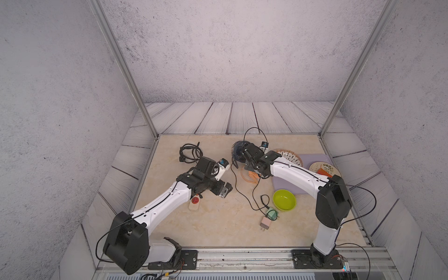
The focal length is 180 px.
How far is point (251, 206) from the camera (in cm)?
90.2
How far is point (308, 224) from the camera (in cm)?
84.7
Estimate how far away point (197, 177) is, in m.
0.649
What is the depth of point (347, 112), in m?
1.015
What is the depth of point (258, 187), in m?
0.972
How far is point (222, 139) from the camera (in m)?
1.218
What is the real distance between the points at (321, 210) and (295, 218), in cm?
41.3
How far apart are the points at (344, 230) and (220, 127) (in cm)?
89.3
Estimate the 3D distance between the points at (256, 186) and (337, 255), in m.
0.454
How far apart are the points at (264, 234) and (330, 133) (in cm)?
80.9
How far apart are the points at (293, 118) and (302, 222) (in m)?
0.645
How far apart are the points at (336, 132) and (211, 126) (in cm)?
80.9
